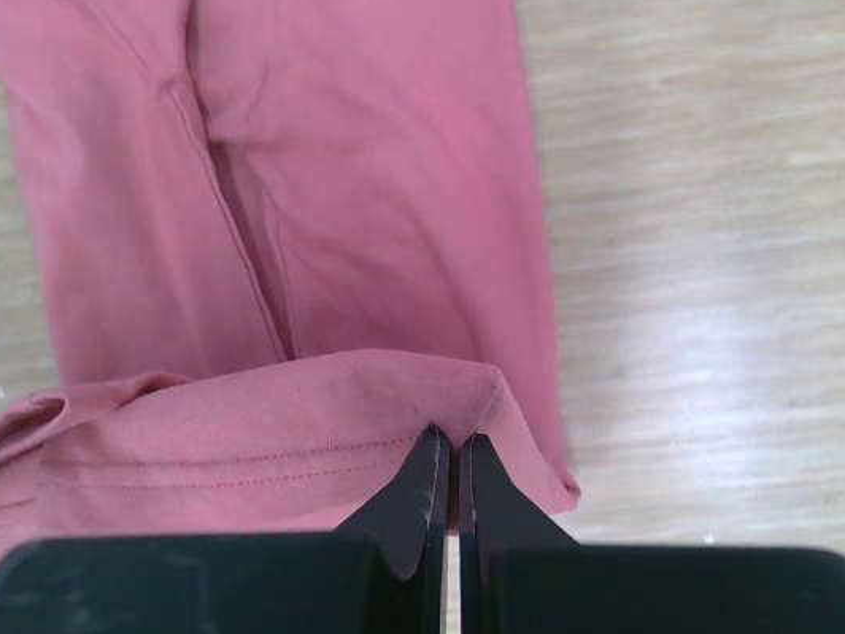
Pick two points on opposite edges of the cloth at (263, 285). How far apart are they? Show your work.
Physical span ~ 24.0 cm
Edge pixels: (42, 285), (551, 285)
Apparent span = 551 - 42 = 509 px
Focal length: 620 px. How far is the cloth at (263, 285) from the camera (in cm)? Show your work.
Depth = focal length * physical span / apparent span = 620 * 24.0 / 509 = 29.2 cm
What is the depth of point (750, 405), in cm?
28.5
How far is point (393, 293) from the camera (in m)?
0.283
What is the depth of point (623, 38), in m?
0.267
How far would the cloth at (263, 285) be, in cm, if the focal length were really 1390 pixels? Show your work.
Depth = focal length * physical span / apparent span = 1390 * 24.0 / 509 = 65.5 cm
